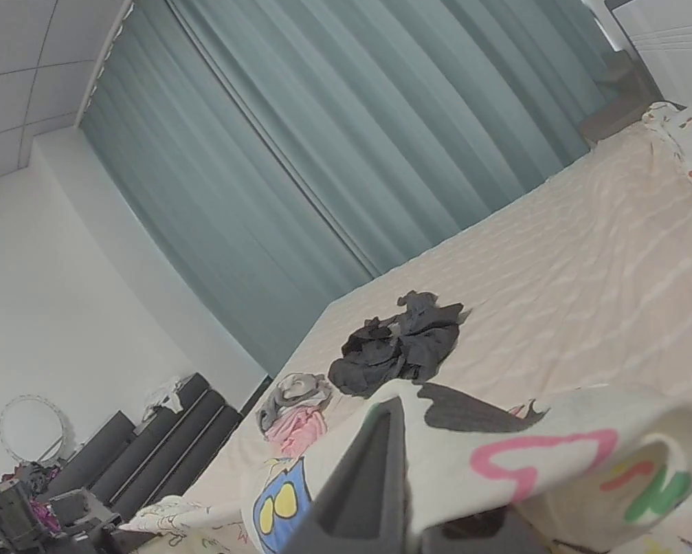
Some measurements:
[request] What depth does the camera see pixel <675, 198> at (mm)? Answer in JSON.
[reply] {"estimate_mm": 448}
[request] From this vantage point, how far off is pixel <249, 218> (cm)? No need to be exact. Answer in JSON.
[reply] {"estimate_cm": 233}
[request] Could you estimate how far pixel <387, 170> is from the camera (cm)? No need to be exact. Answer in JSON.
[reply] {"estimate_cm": 178}
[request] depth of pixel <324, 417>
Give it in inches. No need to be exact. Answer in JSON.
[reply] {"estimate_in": 42}
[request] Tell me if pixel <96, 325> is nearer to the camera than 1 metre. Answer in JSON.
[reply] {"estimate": false}
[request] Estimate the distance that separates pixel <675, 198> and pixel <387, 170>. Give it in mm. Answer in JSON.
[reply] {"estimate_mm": 1444}
